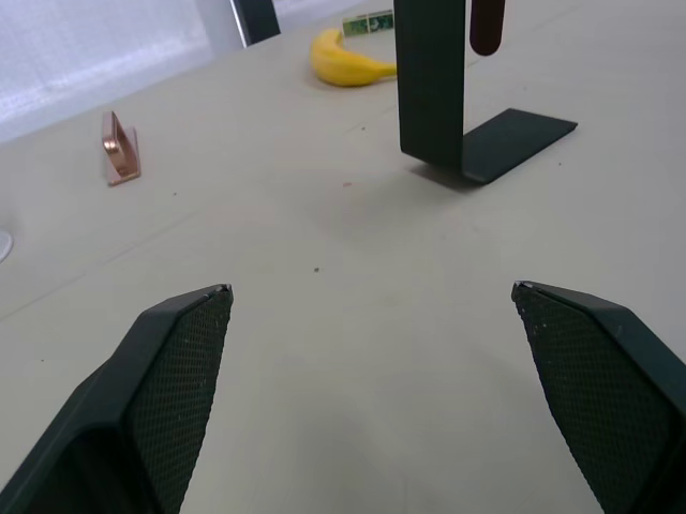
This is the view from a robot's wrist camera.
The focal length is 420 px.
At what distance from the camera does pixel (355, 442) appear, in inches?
~4.8 inches.
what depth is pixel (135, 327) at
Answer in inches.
~2.8 inches.
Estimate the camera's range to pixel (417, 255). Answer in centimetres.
~21.7 centimetres.
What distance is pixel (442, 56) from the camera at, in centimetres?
~22.7 centimetres.
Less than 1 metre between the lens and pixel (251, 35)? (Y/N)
Y.
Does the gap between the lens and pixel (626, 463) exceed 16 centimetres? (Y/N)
N.
